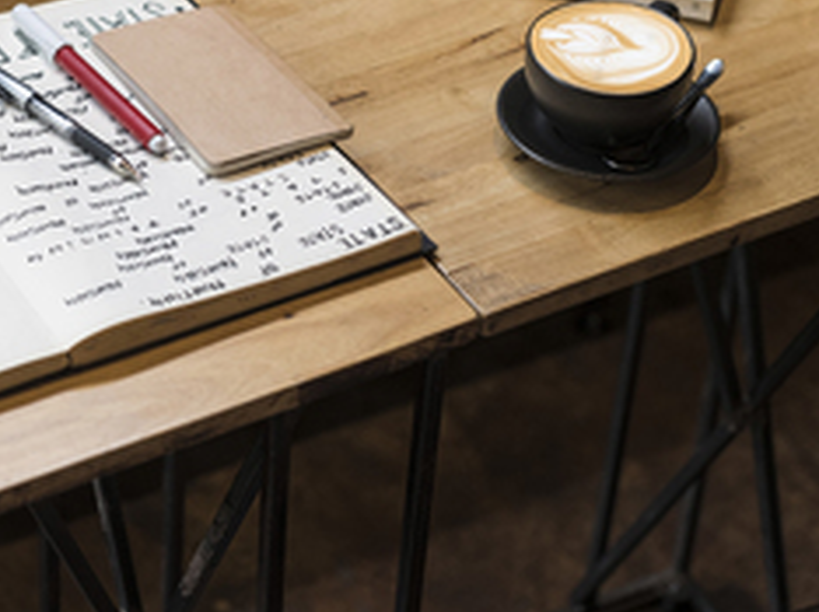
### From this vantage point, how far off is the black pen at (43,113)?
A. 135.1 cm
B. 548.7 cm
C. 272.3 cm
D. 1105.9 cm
A.

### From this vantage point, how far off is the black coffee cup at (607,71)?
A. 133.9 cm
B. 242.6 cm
A.

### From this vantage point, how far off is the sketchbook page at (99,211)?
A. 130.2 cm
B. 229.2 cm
A.

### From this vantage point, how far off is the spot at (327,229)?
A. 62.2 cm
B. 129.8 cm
B.

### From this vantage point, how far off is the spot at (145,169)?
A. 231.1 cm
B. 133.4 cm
B.

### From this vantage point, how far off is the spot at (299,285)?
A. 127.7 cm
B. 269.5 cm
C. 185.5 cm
A.

